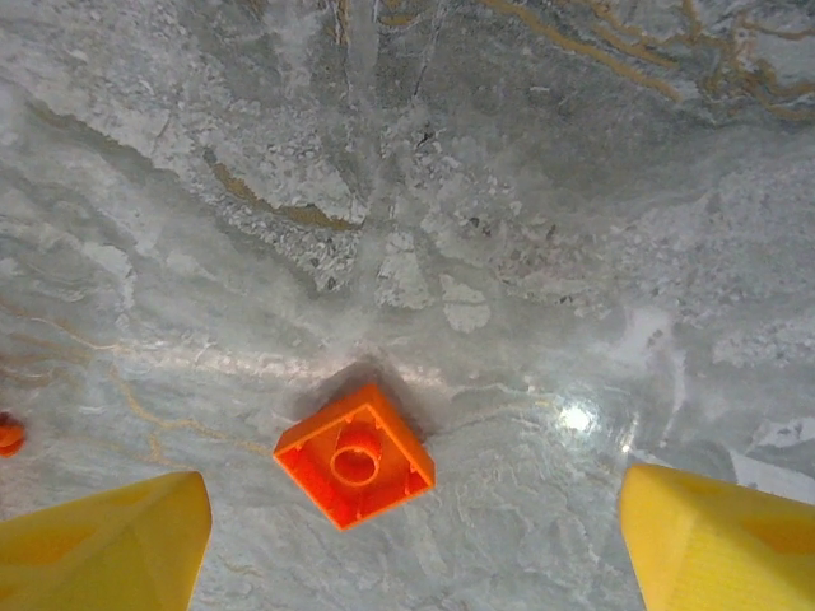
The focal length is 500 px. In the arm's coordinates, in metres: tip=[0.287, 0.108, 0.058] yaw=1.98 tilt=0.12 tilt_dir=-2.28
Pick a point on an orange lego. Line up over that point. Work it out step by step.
Orange lego: pixel (354, 457)
Going straight down, the gripper lands at: (421, 382)
Error right in the image ≈ -0.020 m
Error up in the image ≈ -0.020 m
Image right, in the arm's axes = (cos(yaw), sin(yaw)) = (cos(1.98), sin(1.98)) = (-0.398, 0.917)
Image up, in the arm's axes = (-sin(yaw), cos(yaw)) = (-0.917, -0.398)
Move = error right × image right + error up × image up = -0.020 × (-0.398, 0.917) + (-0.020) × (-0.917, -0.398) = (0.026, -0.010) m
New position = tip + move = (0.287, 0.108) + (0.026, -0.010) = (0.313, 0.098) m
Length of the move = √(0.026² + (-0.010)²) = 0.028 m
Lined up before the move (within 0.02 m)? 0.028 ≥ 0.02, so no
